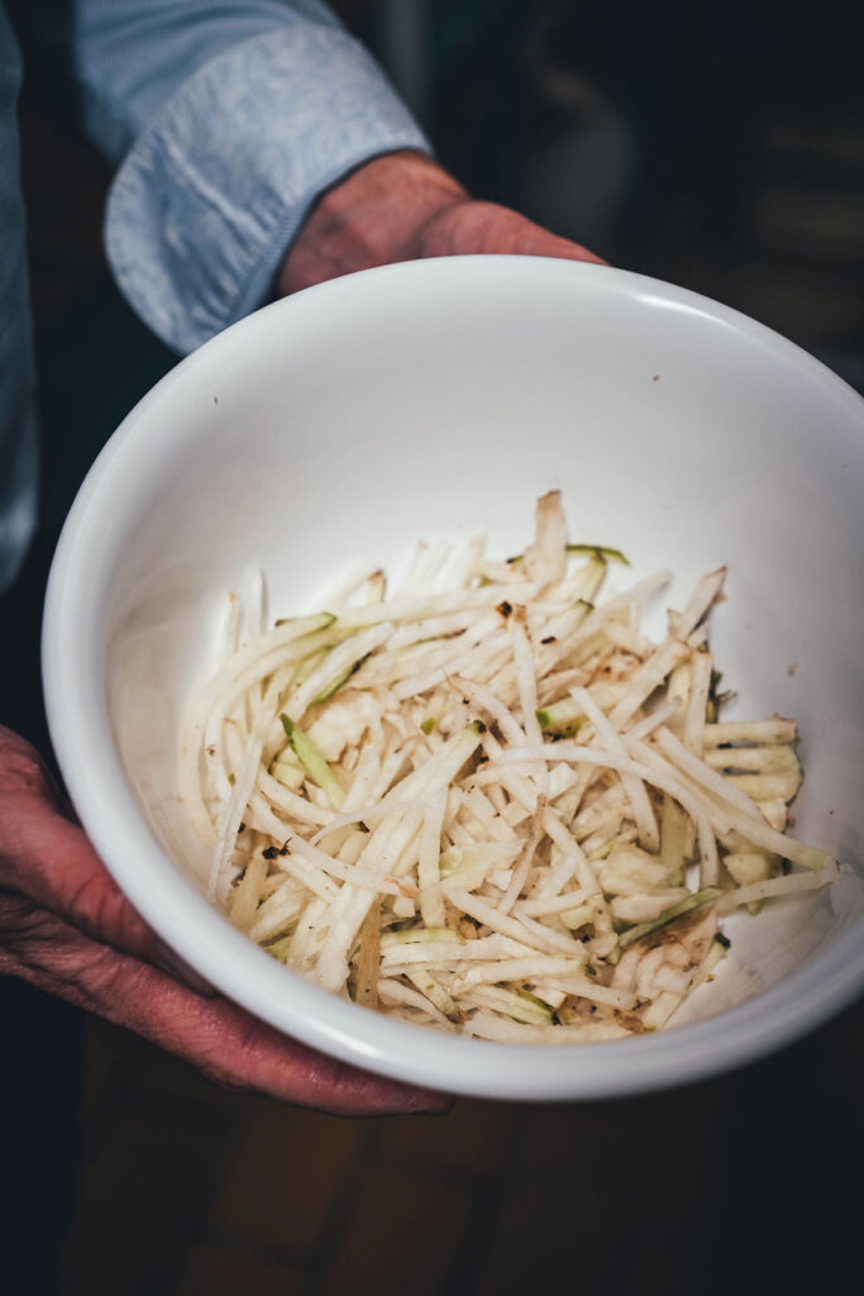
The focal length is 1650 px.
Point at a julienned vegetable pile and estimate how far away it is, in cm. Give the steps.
Location: (490, 792)
Edge pixels: (184, 751), (831, 859)
Apparent size = sqrt((831 - 184)**2 + (859 - 751)**2) = 656 px
True size ~ 16.8 cm
Depth = focal length * true size / apparent size = 1650 * 16.8 / 656 = 42.3 cm
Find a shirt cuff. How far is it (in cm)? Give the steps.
Location: (242, 175)
Edge pixels: (130, 303), (357, 43)
Apparent size = sqrt((357 - 130)**2 + (303 - 43)**2) = 345 px
True size ~ 10.7 cm
Depth = focal length * true size / apparent size = 1650 * 10.7 / 345 = 51.2 cm
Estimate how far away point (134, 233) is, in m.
0.535
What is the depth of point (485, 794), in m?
0.422
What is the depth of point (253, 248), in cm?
52.0
